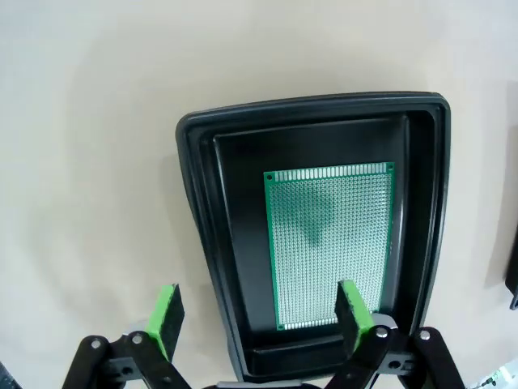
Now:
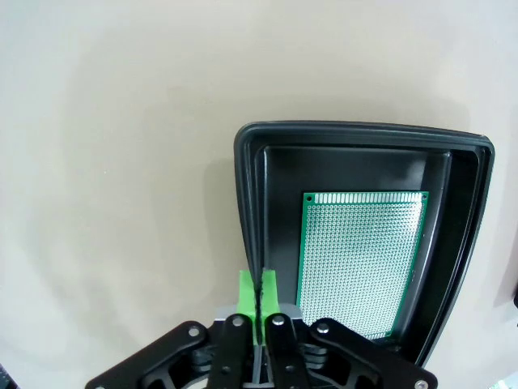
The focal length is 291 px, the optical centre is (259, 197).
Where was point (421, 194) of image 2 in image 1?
[387, 164]
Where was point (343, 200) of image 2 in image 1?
[304, 176]
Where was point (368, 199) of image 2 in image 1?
[330, 173]
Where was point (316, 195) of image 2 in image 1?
[276, 174]
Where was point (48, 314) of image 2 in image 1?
[39, 305]
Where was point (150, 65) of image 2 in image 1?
[118, 61]
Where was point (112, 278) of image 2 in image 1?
[94, 264]
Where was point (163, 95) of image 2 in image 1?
[130, 87]
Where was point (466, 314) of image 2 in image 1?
[454, 296]
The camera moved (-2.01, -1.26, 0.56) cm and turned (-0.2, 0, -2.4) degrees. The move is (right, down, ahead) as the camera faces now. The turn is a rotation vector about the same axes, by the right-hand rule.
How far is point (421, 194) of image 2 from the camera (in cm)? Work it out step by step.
Match in image 1: (387, 164)
Lens distortion: too large to triangulate
Depth by eye ≈ 14.7 cm
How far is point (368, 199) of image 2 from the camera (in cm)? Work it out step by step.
Match in image 1: (330, 173)
Lens distortion: too large to triangulate
Depth by eye ≈ 14.7 cm
